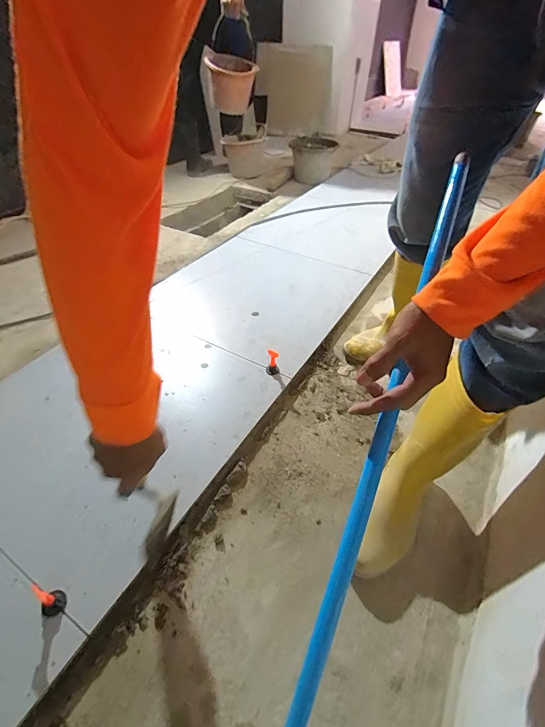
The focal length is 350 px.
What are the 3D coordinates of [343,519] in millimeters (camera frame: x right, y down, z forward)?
(130, 284, 645)

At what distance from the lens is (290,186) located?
2.095 meters

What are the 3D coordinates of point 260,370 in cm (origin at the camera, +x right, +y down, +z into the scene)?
(-2.9, 1.8, 89.7)

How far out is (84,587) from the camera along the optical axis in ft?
1.799

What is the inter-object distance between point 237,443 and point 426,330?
1.621 feet

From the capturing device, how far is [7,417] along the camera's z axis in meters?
0.787

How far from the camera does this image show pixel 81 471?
68.5cm

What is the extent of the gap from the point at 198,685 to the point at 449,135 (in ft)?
2.872

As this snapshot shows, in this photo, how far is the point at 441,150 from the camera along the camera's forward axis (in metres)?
0.552

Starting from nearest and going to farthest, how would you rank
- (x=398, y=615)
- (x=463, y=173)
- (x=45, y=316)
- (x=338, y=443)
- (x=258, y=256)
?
(x=463, y=173) → (x=398, y=615) → (x=338, y=443) → (x=45, y=316) → (x=258, y=256)

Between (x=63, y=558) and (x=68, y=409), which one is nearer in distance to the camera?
(x=63, y=558)

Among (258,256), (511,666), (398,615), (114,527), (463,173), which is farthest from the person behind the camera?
(258,256)

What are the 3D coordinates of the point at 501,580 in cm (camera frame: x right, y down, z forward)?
(30.3, 28.7, 47.0)

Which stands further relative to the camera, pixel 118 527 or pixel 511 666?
pixel 118 527

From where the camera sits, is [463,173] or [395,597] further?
[395,597]

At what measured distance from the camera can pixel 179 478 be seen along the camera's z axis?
0.684 m

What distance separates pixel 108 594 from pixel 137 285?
19.51 inches

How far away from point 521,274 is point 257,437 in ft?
1.875

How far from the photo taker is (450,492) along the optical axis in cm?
67.6

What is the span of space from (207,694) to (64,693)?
193mm

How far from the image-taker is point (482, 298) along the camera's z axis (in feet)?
1.133

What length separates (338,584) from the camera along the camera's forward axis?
1.138ft

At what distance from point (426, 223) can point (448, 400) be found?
1.101 ft
